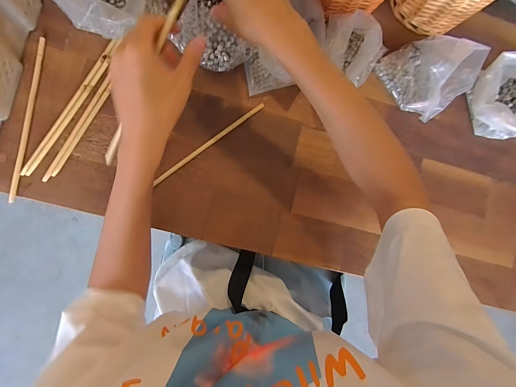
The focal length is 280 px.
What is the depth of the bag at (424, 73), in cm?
46.3
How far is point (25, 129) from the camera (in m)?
0.397
